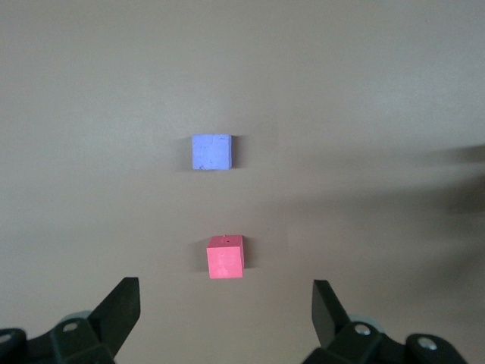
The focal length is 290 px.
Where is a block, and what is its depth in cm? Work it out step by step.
Position in the image: (224, 249)
Endpoints: (224, 235), (226, 277)
Size in pixels = √((226 - 224)² + (277 - 235)²) = 42 px
Real size ≈ 7.9 cm
Depth = focal length × real size / size in pixels = 290 × 7.9 / 42 = 54.5 cm
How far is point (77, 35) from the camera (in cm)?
52.6
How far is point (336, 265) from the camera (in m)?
0.57
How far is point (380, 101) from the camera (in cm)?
52.2
